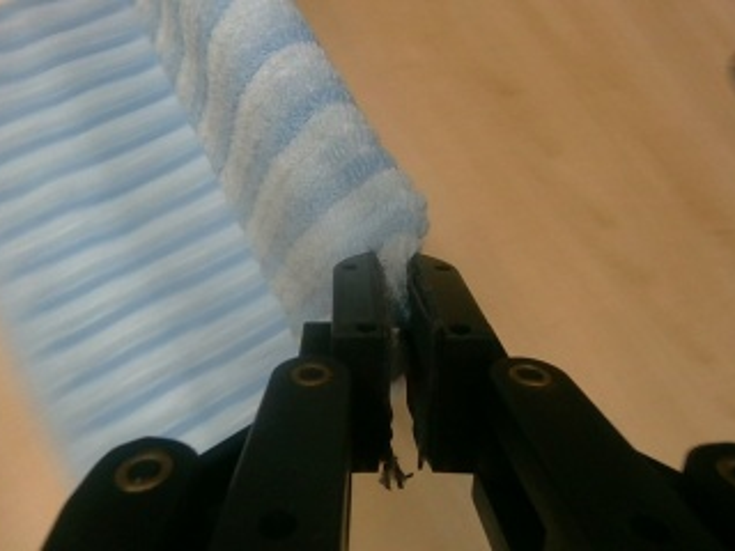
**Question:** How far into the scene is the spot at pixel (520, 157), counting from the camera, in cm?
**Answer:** roughly 28.1 cm

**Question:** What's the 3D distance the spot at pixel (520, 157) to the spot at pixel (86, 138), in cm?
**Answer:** roughly 22.6 cm

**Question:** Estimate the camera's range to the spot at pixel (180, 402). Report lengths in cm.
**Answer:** roughly 21.2 cm

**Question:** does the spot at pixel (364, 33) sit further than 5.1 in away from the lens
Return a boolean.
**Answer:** true

